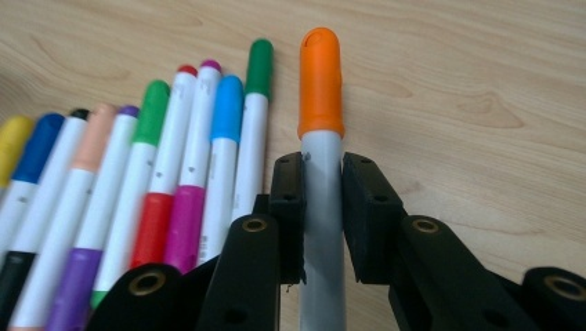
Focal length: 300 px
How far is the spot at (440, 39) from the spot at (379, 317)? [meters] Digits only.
0.185
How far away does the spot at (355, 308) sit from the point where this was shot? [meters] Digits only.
0.149
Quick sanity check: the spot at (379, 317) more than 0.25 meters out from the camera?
no
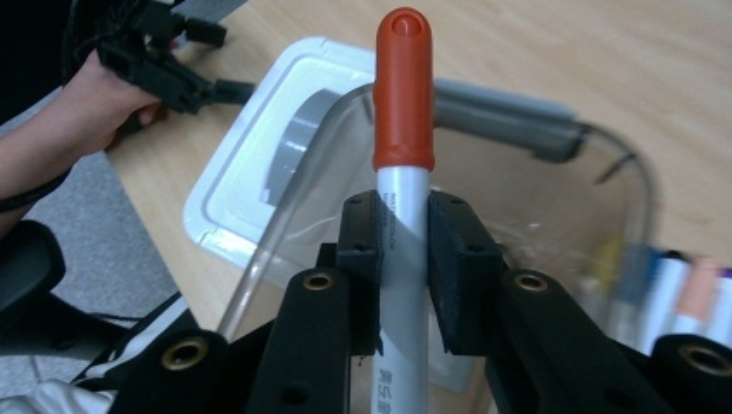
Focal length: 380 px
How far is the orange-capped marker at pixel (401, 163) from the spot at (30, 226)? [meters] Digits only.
0.440
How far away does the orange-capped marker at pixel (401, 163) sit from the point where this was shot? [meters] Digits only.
0.099
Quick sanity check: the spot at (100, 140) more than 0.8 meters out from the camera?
no
